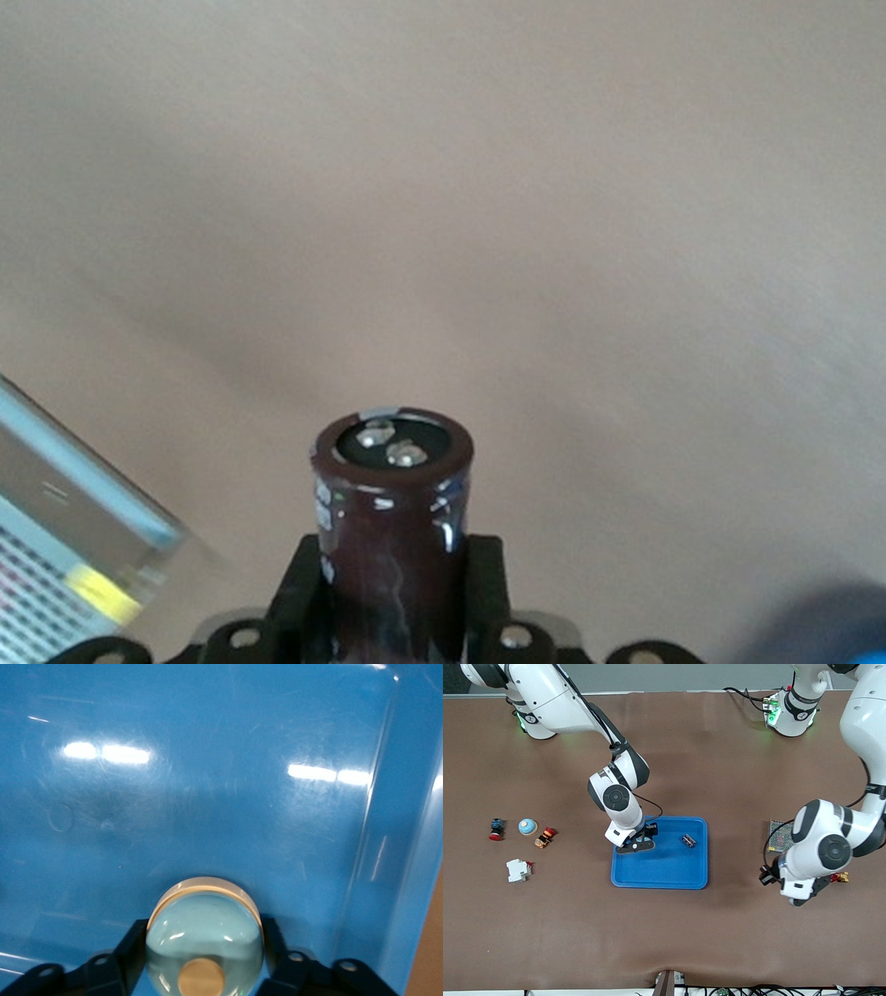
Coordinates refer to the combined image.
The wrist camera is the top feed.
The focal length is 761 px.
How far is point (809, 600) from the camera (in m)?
0.283
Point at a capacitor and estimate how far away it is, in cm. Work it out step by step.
Pixel: (393, 496)
Edges: (327, 580), (460, 580)
Span in pixels = 460 - 327 = 133 px
True span ≈ 2.5 cm
Depth = focal length * true span / span in pixels = 761 * 2.5 / 133 = 14.3 cm
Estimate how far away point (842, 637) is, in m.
0.287
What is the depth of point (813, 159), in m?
0.242
